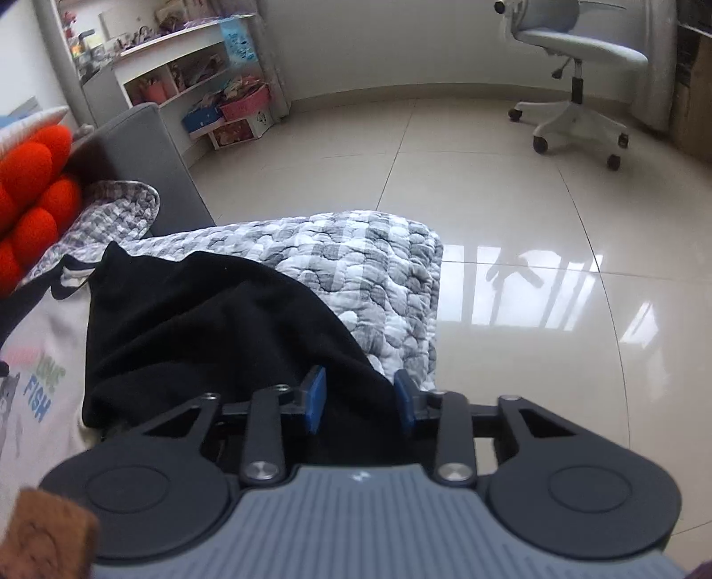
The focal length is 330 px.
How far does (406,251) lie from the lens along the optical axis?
236 mm

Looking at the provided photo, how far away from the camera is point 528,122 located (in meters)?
1.209

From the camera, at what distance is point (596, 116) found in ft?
3.054

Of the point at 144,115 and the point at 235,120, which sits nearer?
the point at 144,115

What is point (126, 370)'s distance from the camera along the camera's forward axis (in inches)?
6.32

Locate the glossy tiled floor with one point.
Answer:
[512,214]

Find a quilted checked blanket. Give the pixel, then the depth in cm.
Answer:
(378, 272), 21.3 cm

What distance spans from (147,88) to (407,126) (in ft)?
4.247

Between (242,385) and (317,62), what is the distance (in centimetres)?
198.7

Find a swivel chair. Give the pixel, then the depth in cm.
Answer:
(579, 58), 70.4 cm

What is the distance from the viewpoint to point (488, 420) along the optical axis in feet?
0.265

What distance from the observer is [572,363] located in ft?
1.693

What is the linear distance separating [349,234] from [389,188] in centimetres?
83.8

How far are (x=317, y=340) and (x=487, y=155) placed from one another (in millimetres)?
1157

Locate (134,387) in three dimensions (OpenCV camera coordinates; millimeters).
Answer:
(-116, 48, 139)

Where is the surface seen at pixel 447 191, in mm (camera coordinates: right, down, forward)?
(274, -317, 946)

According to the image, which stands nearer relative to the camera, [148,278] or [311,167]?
[148,278]

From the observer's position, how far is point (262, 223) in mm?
277

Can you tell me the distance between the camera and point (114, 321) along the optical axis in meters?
0.203

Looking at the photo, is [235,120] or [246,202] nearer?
[246,202]
